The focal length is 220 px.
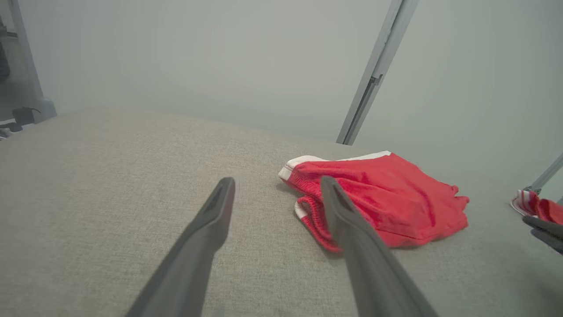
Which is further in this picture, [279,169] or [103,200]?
[279,169]

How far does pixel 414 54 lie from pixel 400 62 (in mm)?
44

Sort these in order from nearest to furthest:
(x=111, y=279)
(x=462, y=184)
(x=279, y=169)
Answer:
(x=111, y=279) < (x=279, y=169) < (x=462, y=184)

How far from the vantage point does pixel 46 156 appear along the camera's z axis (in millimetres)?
253

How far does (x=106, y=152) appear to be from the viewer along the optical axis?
0.927 ft

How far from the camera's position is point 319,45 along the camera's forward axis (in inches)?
24.58

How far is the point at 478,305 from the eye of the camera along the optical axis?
20.5 centimetres

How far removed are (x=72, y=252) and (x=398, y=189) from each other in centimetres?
32.7

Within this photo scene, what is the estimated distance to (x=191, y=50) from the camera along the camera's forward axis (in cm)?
59.9

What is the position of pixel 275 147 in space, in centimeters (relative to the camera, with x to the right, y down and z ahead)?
(-0.8, -1.1, 38.5)

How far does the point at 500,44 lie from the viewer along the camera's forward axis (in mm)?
634

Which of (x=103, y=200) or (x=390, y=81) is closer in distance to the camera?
(x=103, y=200)

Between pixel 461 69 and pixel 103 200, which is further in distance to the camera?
pixel 461 69

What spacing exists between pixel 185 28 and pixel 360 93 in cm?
54.9

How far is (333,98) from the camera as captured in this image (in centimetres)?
70.8

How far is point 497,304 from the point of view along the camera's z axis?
20.9 cm

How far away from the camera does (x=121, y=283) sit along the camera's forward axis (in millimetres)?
157

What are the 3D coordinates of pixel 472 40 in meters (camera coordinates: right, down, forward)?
(0.587, -0.347, 0.633)

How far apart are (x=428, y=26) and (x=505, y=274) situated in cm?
66.1

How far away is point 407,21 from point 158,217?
77.3 cm

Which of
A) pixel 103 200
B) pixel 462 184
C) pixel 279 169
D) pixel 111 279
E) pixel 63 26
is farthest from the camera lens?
pixel 63 26

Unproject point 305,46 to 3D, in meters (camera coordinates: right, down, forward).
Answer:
(0.074, -0.310, 0.621)

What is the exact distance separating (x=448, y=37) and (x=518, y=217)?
1.776ft
